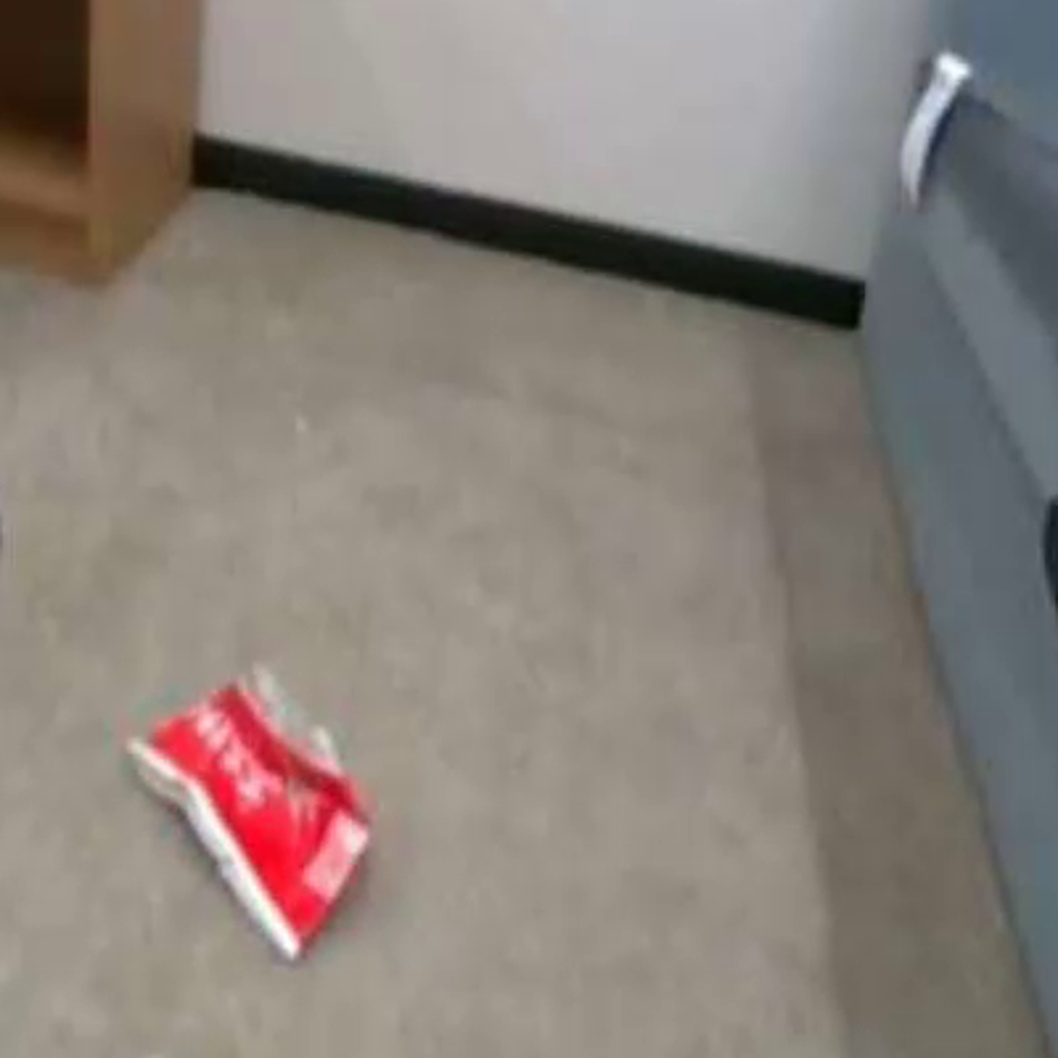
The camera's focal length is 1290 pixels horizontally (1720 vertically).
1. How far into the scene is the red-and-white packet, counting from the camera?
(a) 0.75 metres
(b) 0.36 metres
a
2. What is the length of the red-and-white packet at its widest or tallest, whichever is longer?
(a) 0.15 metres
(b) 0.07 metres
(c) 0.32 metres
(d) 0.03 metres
a
